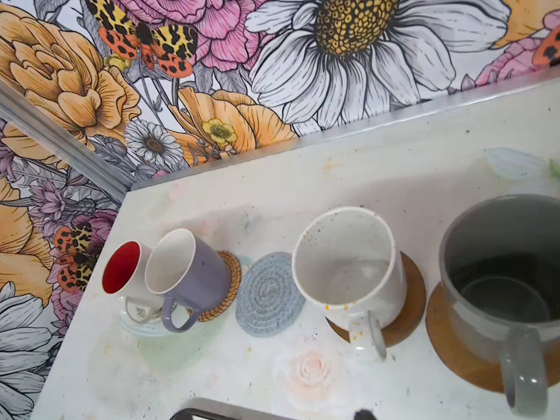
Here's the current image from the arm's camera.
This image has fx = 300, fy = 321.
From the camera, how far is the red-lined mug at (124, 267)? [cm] Roughly 47.2 centimeters.
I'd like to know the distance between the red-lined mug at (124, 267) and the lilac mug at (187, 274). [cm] Roughly 16.8 centimeters.
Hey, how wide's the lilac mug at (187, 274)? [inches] Roughly 3.4 inches.
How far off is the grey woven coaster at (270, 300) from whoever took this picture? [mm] Roughly 392 millimeters.
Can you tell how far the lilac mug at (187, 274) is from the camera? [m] Roughly 0.364 meters.
